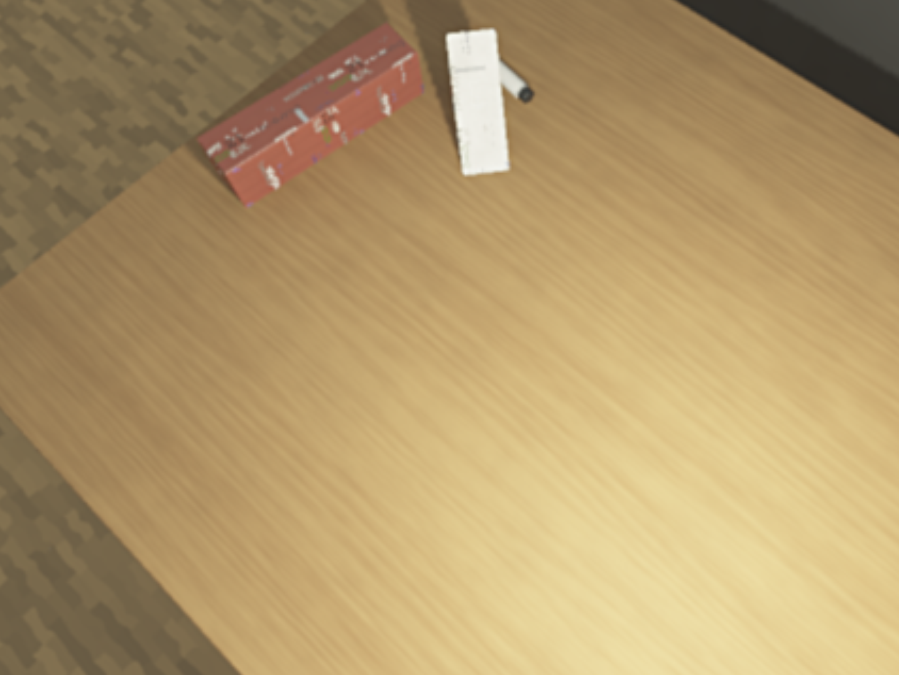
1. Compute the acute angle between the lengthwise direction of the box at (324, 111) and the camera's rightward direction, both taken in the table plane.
Around 39 deg
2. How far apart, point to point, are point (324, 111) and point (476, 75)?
Around 16.1 cm
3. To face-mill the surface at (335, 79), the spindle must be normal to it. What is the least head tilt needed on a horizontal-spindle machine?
Around 90 deg
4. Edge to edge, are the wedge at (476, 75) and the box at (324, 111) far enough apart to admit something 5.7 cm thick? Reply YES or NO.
NO
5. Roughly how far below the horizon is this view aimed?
Around 68 deg
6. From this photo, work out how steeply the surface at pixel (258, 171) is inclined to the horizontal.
Around 90 deg
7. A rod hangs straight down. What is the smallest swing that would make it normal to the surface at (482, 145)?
Around 48 deg
